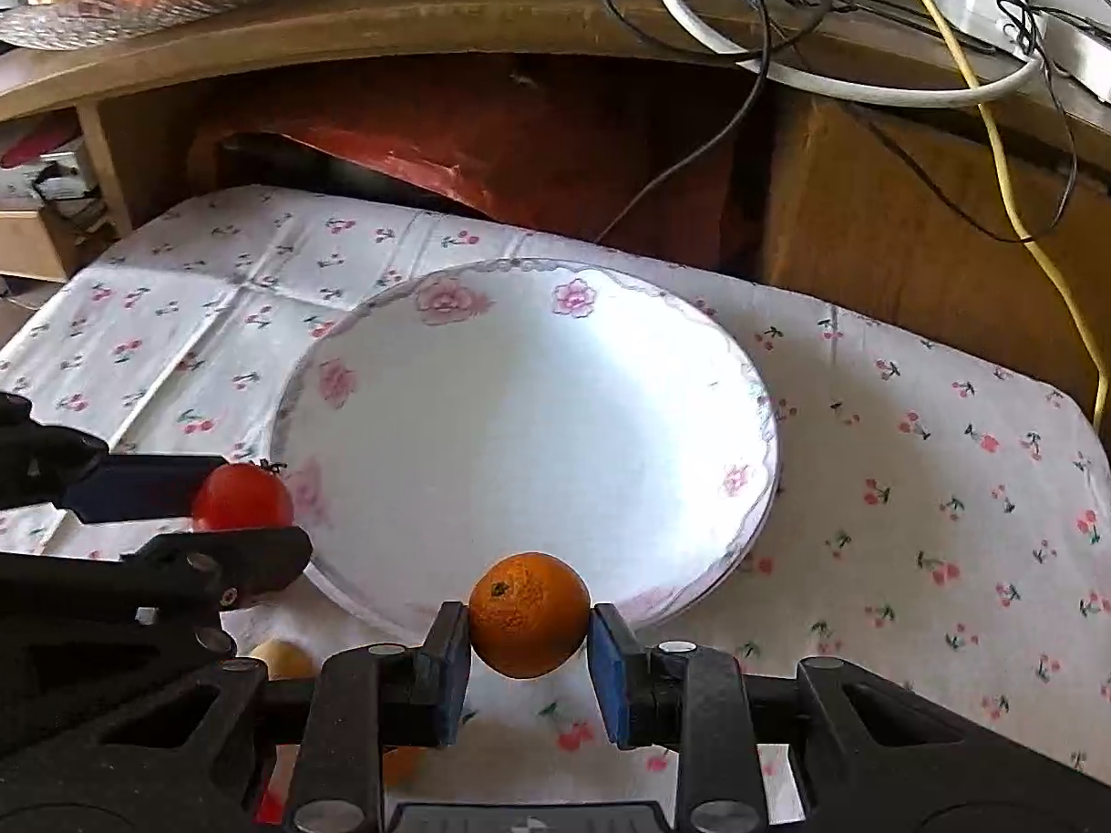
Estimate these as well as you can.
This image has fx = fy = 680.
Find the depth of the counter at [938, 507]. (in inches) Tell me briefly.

In this image, the depth of the counter at [938, 507] is roughly 9.5 in.

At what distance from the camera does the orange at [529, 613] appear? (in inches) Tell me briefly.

From where the picture was taken, the orange at [529, 613] is about 5.5 in away.

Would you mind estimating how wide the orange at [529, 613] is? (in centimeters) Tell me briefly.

To fit around the orange at [529, 613], the fingers should spread 2.8 cm.

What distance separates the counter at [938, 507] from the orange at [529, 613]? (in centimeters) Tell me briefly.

The Euclidean distance from the counter at [938, 507] to the orange at [529, 613] measures 19.6 cm.

